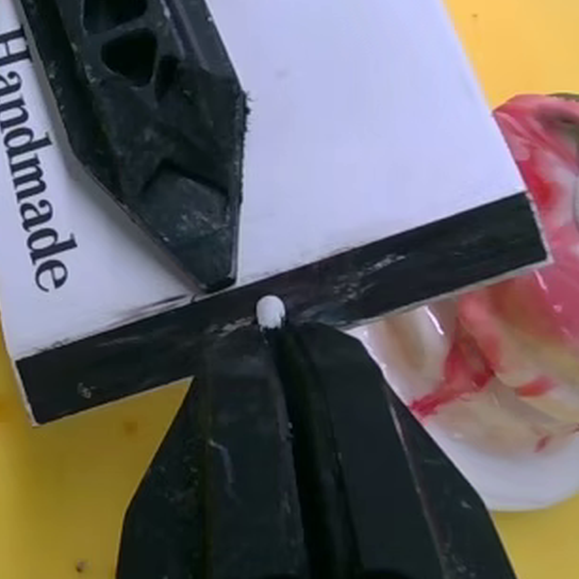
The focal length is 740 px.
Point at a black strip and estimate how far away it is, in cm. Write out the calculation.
Location: (395, 272)
Opposite edges: (27, 394), (536, 226)
Size in the image = √((536 − 27)² + (394 − 226)²) = 536 px
Actual size ≈ 8.3 cm
Distance from the camera = focal length × actual size ÷ size in the image = 740 × 8.3 ÷ 536 = 11.5 cm
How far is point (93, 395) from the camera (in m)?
0.116
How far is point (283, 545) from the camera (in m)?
0.060
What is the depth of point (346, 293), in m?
0.114
